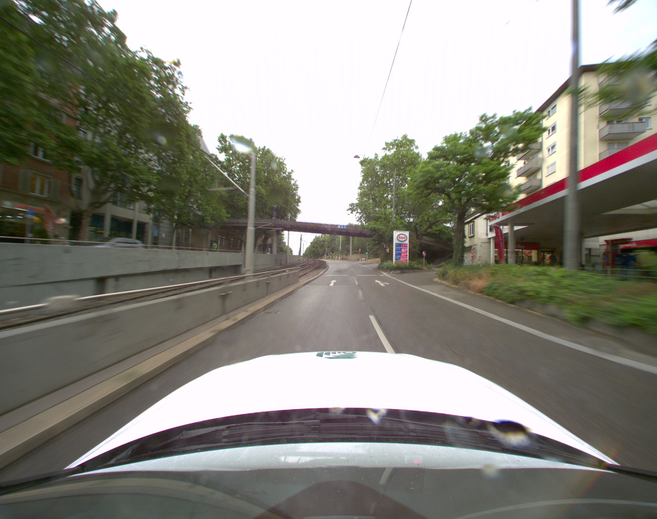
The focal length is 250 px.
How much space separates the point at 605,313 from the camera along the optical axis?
5.05m

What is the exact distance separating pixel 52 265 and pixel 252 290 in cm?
850

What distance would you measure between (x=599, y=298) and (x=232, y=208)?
4968 centimetres

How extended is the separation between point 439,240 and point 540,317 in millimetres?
36379

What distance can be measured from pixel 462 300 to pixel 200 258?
720 inches

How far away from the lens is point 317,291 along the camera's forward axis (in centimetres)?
1214

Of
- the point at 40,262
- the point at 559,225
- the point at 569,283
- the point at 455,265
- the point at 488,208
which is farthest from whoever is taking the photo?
the point at 559,225

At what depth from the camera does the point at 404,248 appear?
2837 centimetres

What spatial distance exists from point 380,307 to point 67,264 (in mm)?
12783

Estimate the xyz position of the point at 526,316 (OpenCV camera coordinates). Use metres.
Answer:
(5.20, 1.55, 6.60)

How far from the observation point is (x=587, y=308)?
214 inches

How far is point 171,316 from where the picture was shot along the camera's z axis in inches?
172

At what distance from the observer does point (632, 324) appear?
4.44m

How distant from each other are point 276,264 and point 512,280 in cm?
3476

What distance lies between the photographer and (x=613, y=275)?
6138mm

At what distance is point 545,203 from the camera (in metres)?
15.2

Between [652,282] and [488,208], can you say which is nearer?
[652,282]

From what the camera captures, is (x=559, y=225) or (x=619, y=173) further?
(x=559, y=225)

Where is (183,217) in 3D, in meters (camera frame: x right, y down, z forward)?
(-18.25, -4.85, 29.93)

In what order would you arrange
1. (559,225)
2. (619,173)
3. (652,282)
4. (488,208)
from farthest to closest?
(559,225)
(488,208)
(619,173)
(652,282)

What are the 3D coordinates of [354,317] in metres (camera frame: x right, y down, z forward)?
(0.58, 1.56, 6.58)

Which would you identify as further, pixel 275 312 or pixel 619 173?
pixel 619 173

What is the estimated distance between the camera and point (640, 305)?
4393 millimetres
